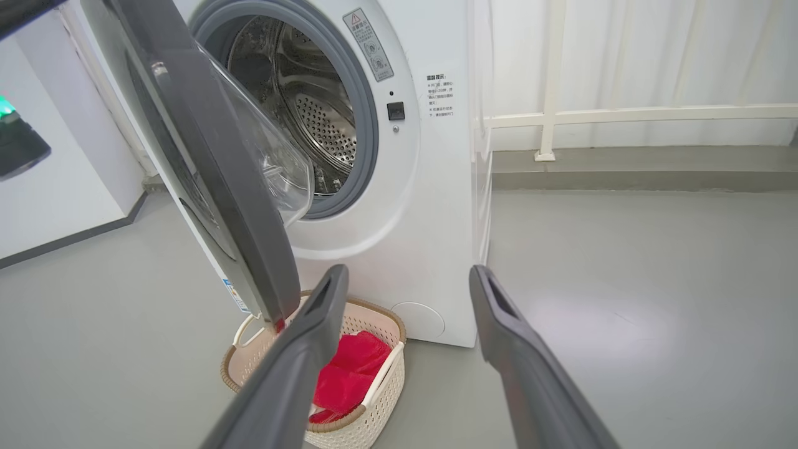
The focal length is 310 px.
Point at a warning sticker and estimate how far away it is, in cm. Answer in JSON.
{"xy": [439, 83], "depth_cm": 34.4}
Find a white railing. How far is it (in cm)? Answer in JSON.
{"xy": [552, 117], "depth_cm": 105.8}
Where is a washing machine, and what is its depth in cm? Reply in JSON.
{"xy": [361, 72], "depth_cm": 38.4}
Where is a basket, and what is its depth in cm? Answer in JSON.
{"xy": [353, 432], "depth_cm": 38.1}
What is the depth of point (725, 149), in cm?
101.5
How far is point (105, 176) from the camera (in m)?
1.392
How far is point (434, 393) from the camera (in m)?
0.517
